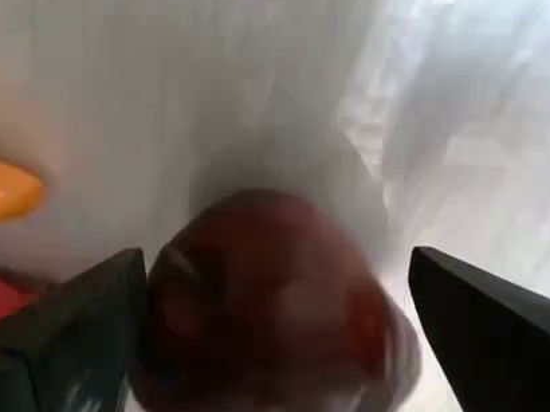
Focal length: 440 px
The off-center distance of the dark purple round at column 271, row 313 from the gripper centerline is 0.1 inches left.
